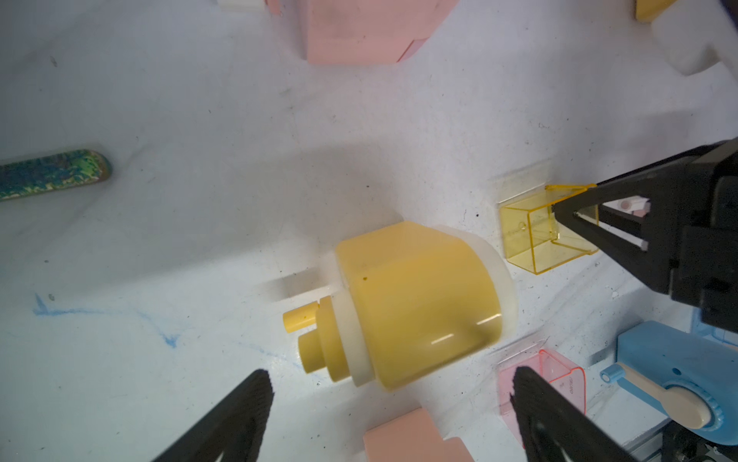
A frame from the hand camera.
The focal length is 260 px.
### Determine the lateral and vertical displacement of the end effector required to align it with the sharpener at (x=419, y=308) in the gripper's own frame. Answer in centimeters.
1.4 cm to the right, 2.6 cm up

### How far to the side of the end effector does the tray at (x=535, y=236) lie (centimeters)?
12.3 cm to the right

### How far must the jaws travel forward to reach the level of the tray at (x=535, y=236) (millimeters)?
115 mm

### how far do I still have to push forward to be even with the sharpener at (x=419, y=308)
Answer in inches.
0.2 in

